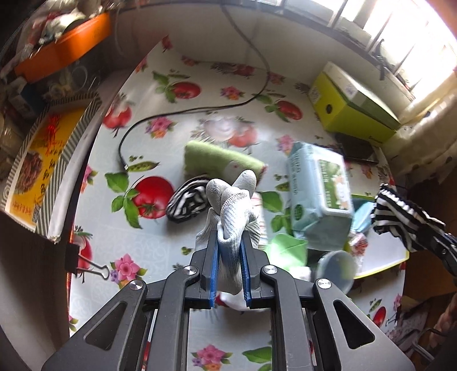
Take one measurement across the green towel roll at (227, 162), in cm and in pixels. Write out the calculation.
Physical span ≈ 10.8 cm
Opposite edges: (183, 158), (264, 167)
Span in the image = √((264 - 183)² + (167 - 158)²) = 81 px
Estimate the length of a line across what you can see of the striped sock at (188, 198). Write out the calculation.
Physical span ≈ 4.4 cm
Opposite edges: (180, 186), (199, 213)
Span in the image = √((199 - 180)² + (213 - 186)²) = 33 px
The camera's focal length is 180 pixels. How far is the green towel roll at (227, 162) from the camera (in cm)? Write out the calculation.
Depth = focal length × physical span / span in the image = 180 × 10.8 / 81 = 24.0 cm
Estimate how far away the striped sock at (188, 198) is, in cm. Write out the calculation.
Depth = focal length × physical span / span in the image = 180 × 4.4 / 33 = 24.0 cm
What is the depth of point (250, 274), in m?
0.075
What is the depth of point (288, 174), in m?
0.286
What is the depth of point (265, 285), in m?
0.072
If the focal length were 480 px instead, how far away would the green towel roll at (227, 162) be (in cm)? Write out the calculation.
Depth = focal length × physical span / span in the image = 480 × 10.8 / 81 = 64.0 cm
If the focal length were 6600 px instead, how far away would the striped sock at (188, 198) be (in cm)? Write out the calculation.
Depth = focal length × physical span / span in the image = 6600 × 4.4 / 33 = 880.0 cm
